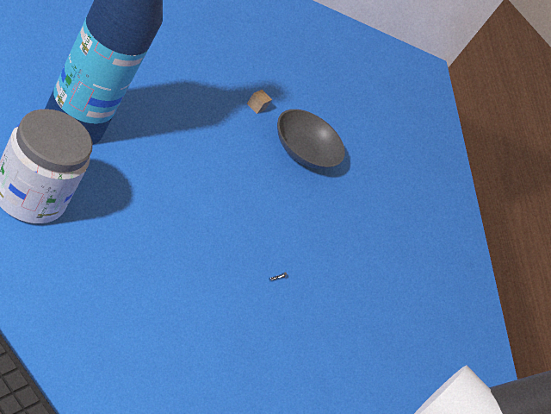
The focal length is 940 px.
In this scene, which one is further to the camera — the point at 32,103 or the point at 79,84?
the point at 32,103

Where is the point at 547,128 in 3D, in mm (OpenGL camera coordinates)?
(995, 285, -3438)

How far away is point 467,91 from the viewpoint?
3320 mm

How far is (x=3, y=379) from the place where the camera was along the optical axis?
86.0cm

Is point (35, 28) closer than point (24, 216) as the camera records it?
No

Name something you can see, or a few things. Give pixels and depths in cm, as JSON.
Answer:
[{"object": "bowl", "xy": [310, 139], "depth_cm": 134.8}]

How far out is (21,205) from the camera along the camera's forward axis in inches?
38.74

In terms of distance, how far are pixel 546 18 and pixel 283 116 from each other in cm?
291.1

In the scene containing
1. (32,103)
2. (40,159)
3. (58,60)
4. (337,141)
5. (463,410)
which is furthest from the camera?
(337,141)

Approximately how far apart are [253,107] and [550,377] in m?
0.747

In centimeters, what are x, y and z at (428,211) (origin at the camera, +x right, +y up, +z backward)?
(22.4, -0.7, -138.2)

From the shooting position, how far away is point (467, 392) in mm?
650

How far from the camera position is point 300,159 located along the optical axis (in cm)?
127.3

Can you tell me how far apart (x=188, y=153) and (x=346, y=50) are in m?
0.468

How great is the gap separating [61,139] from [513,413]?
542mm

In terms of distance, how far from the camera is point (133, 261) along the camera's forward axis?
1.046 meters

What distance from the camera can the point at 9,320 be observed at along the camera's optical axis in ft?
3.020

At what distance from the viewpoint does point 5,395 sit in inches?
33.46
